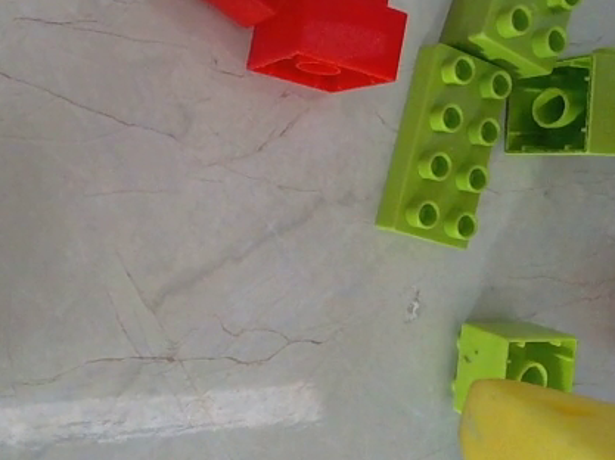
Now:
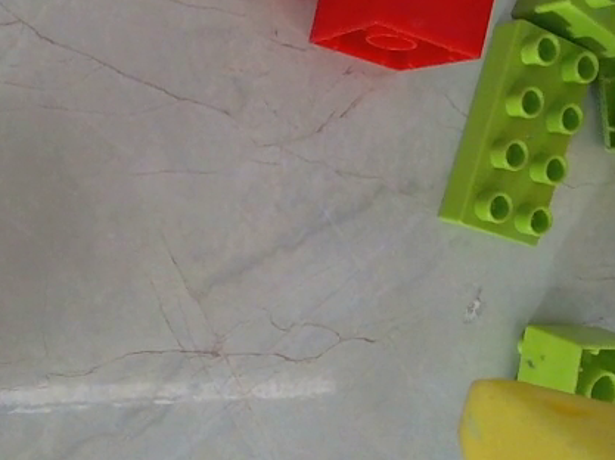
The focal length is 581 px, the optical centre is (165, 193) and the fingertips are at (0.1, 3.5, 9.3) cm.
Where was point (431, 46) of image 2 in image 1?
[352, 72]
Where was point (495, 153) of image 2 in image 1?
[422, 165]
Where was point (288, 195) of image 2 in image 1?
[233, 209]
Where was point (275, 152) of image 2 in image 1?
[219, 171]
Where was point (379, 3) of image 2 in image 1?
[302, 35]
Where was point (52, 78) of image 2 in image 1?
[9, 110]
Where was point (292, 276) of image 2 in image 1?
[241, 284]
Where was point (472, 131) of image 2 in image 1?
[402, 146]
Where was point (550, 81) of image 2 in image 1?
[469, 98]
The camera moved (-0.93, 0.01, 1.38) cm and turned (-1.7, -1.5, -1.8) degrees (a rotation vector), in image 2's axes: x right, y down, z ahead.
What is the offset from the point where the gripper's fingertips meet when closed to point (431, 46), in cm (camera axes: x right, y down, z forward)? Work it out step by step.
In image 1: (352, 72)
Lens distortion: small
Corrected for the turn = (352, 72) rotated by (1.7, 1.5, 1.8) degrees = (374, 59)
Disparity in x = 374 - 431 = -57 px
Pixels from centre = 374 - 165 = 209 px
Depth = (focal length * move right - pixels from centre * move ahead) / disparity = (581 * (-0.93) - 209 * 1.38) / (-57) = (-540.33 - 288.42) / (-57) = -828.75 / (-57) = 14.5 cm
Right of the camera = (x - centre x) * depth / focal length = (431 - 165) * 14.5 / 581 = 6.6 cm
Down from the camera = (y - centre y) * depth / focal length = (46 - 193) * 14.5 / 581 = -3.7 cm
From the fingertips = (right, down, depth) - fingertips = (6.6, -3.7, 14.5) - (0.1, 3.5, 9.3) = (6.5, -7.2, 5.2) cm
Would the fingertips close on that exact spot? no
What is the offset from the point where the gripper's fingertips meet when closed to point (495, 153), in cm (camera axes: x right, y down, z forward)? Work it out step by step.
In image 1: (422, 165)
Lens distortion: small
Corrected for the turn = (422, 165) rotated by (1.7, 1.5, 1.8) degrees = (442, 156)
Disparity in x = 442 - 495 = -53 px
Pixels from centre = 442 - 165 = 277 px
Depth = (focal length * move right - pixels from centre * move ahead) / disparity = (581 * (-0.93) - 277 * 1.38) / (-53) = (-540.33 - 382.26) / (-53) = -922.59 / (-53) = 17.4 cm
Right of the camera = (x - centre x) * depth / focal length = (495 - 165) * 17.4 / 581 = 9.9 cm
Down from the camera = (y - centre y) * depth / focal length = (153 - 193) * 17.4 / 581 = -1.2 cm
From the fingertips = (right, down, depth) - fingertips = (9.9, -1.2, 17.4) - (0.1, 3.5, 9.3) = (9.8, -4.7, 8.1) cm
Would the fingertips close on that exact spot? no
